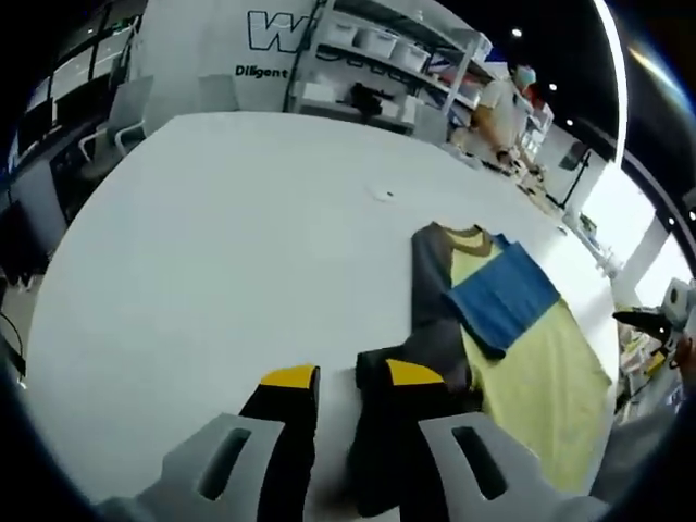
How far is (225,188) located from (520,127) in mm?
1797

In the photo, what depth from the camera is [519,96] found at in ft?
3.209

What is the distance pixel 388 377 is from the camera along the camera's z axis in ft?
0.290

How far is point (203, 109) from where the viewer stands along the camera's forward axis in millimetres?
1043

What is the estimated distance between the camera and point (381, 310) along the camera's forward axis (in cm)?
18.3

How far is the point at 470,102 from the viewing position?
6.350 feet

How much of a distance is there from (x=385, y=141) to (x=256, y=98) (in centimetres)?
189.8

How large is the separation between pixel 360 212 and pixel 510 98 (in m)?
1.652

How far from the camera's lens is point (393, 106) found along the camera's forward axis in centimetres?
191.4

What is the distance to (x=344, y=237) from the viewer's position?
9.36 inches

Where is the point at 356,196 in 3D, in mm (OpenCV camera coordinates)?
(4, -90, 314)

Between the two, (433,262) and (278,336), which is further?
(433,262)

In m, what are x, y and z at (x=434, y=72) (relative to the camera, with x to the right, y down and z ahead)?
(1.008, -2.342, 2.023)

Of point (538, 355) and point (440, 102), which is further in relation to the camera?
point (440, 102)

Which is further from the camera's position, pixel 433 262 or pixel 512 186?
pixel 512 186

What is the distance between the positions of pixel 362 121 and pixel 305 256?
78.52 inches

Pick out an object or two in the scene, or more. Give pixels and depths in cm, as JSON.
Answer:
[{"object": "dark sleeve", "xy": [435, 326], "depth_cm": 16.7}]

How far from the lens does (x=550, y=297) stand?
0.933 feet
